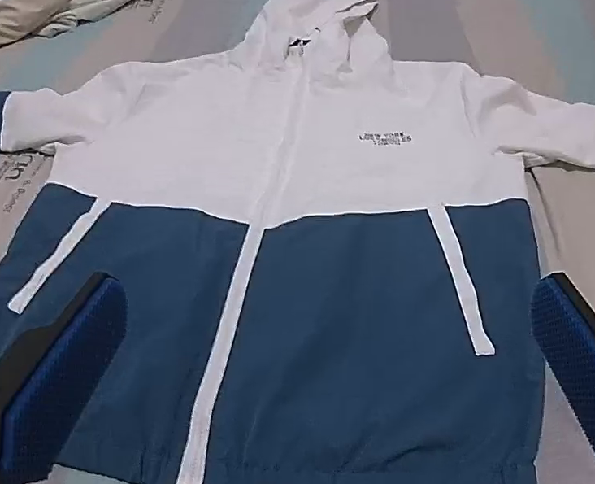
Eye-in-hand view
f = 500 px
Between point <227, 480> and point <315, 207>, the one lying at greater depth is point <315, 207>.
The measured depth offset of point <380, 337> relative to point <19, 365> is 32.0 cm.
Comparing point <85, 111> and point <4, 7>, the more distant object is point <4, 7>.
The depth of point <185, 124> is 64.2 cm.
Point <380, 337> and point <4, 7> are 100.1 cm apart.
